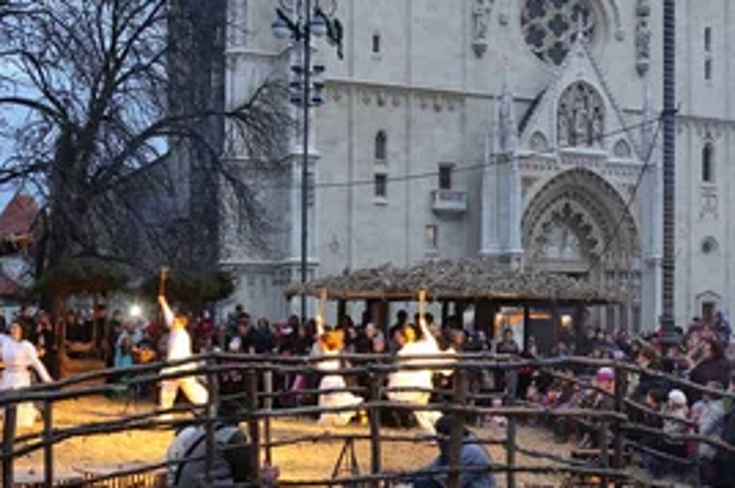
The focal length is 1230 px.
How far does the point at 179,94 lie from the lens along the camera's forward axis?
2996 centimetres

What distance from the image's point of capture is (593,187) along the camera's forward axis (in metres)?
45.3

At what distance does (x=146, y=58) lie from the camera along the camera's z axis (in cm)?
2867

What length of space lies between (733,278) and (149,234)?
27770 mm

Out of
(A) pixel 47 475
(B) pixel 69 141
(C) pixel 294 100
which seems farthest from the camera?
(C) pixel 294 100

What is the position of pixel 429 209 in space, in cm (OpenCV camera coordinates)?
(220, -121, 4377)

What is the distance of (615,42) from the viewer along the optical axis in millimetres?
47007

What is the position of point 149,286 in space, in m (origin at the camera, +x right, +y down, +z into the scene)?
(-4.71, 0.96, 27.91)

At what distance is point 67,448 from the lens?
59.0 feet

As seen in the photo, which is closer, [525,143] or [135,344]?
[135,344]

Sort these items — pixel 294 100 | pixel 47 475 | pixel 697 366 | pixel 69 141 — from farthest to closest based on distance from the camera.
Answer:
pixel 294 100 → pixel 69 141 → pixel 697 366 → pixel 47 475

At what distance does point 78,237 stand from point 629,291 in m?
23.9

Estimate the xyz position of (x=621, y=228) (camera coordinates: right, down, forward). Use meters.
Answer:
(9.53, -0.60, 45.78)

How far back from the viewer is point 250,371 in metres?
7.92

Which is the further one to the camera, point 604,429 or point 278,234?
point 278,234

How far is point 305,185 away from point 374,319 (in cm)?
554

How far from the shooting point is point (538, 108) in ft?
145

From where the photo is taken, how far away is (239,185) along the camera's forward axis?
28964 millimetres

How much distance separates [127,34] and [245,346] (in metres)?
7.39

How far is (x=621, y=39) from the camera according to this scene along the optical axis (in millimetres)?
47109

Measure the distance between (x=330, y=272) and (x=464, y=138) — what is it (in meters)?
7.08

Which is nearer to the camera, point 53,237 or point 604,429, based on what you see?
point 604,429

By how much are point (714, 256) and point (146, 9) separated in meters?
27.7
